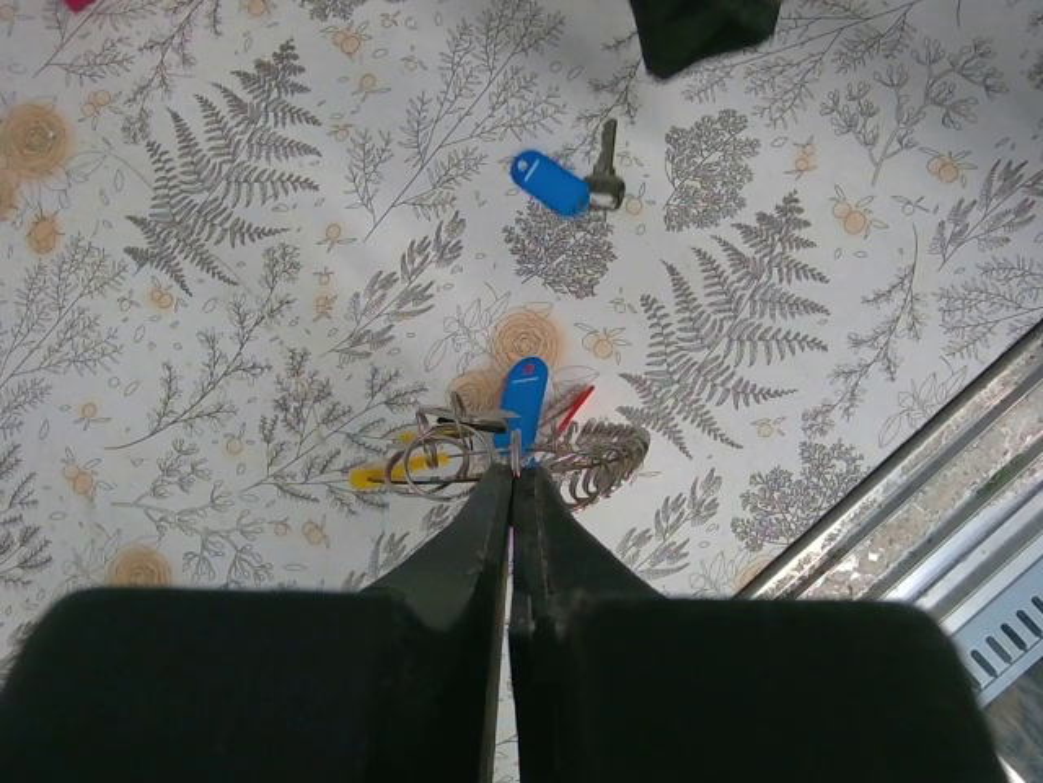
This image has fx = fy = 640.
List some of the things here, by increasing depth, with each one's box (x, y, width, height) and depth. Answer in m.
- blue key tag: [494, 357, 55, 100]; 0.340 m
- blue key tag: [510, 150, 82, 67]; 0.347 m
- yellow plastic stick: [347, 453, 103, 36]; 0.352 m
- metal key: [585, 119, 41, 91]; 0.352 m

